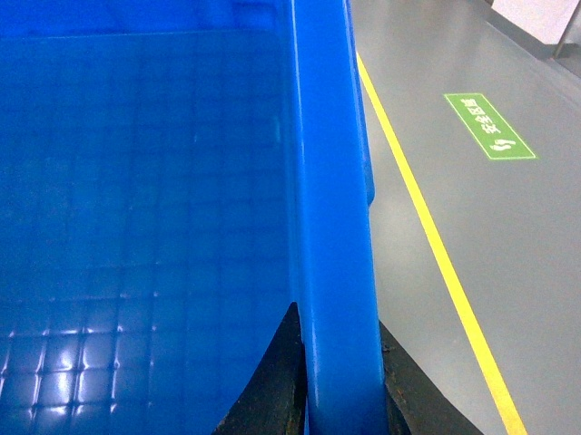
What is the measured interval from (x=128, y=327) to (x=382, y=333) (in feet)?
0.647

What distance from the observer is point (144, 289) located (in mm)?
233

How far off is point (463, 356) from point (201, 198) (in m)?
1.251

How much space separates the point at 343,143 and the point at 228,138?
0.193 m

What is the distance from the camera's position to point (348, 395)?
0.069 metres

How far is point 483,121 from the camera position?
2.192m

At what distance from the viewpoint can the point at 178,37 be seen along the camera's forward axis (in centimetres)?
28.0

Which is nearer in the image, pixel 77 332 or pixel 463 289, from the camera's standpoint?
pixel 77 332

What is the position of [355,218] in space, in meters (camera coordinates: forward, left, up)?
(0.080, -0.013, 0.001)

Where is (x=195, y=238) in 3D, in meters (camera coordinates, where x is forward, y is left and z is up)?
(0.242, 0.067, -0.009)

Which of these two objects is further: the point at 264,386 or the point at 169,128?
the point at 169,128

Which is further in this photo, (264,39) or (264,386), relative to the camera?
(264,39)

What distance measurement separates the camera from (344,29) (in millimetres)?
95

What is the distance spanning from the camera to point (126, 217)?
24.5 cm

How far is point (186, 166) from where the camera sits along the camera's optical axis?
0.837ft

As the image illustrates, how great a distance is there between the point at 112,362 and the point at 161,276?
0.058 meters

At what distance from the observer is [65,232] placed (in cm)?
24.2

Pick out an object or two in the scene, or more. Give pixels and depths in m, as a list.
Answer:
- green floor sign [487, 124]: 2.176 m
